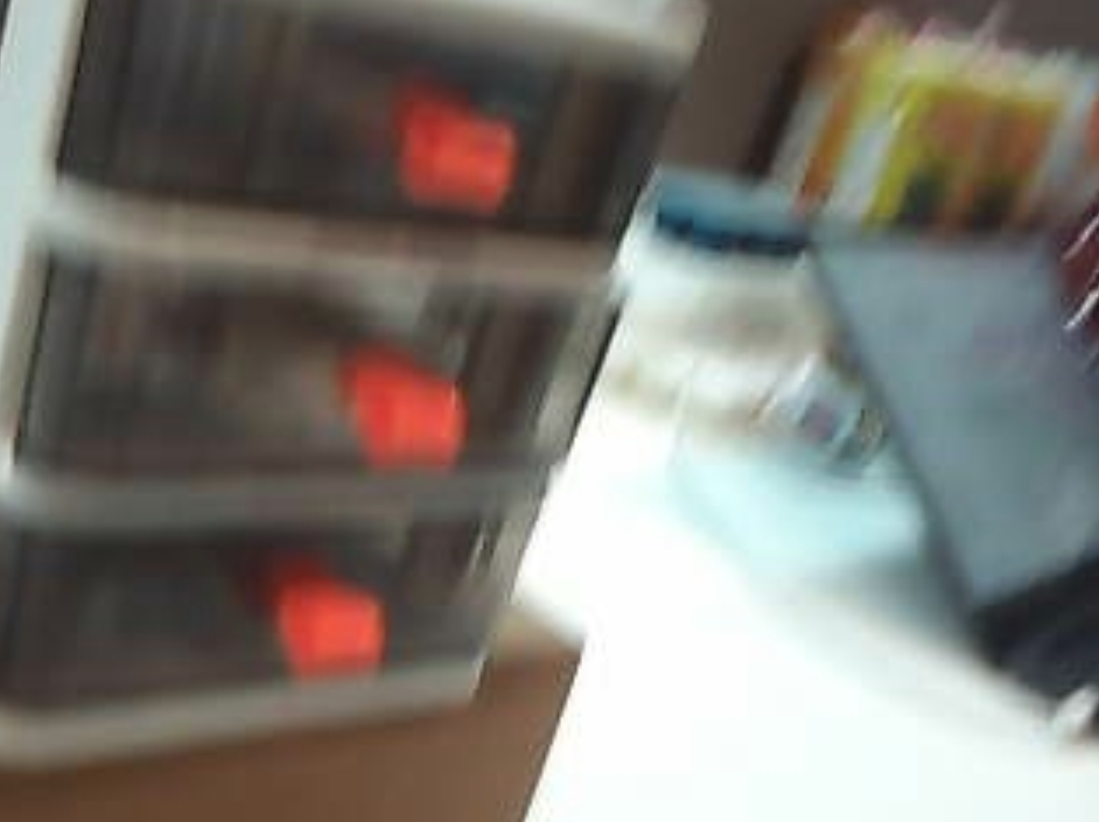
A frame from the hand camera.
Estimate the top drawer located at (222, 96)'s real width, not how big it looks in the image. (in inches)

Close to 1.3 in.

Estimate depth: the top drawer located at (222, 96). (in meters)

0.270 m, roughly.

